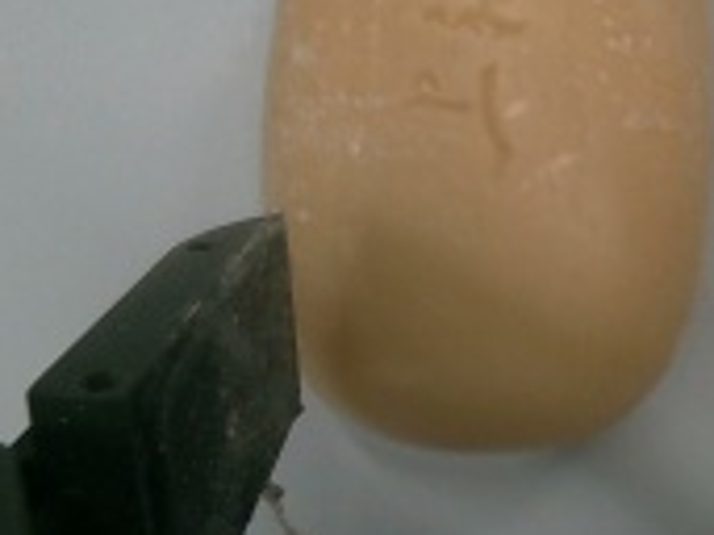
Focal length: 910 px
Question: distance the point at (35, 294) and the point at (482, 173)
(Unit: cm) A rough figure will do.
Answer: approximately 8 cm

Question: distance the point at (365, 495) and the point at (198, 18)
(Unit: cm) A rough figure will do.
Answer: approximately 8 cm

Question: distance the point at (423, 64) and the point at (43, 294)
(Unit: cm) A rough figure will do.
Answer: approximately 8 cm

